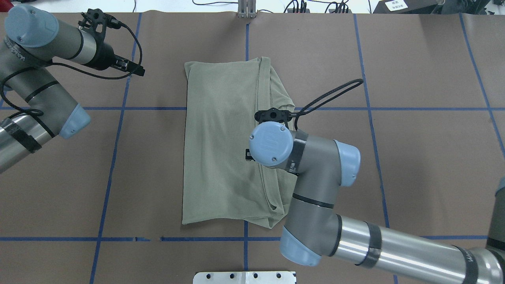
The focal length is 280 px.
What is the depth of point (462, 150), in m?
0.858
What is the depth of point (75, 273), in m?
0.719
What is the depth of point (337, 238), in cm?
45.7
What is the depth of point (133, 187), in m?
0.805
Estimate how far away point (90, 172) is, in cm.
82.2
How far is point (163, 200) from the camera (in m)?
0.791
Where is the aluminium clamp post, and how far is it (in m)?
(246, 8), 0.990 m
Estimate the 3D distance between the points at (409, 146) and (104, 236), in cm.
93.1
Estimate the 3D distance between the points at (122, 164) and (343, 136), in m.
0.678
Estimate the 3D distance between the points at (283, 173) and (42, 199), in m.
0.697
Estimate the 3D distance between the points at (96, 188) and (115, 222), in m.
0.119
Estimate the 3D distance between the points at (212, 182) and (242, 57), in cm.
45.9
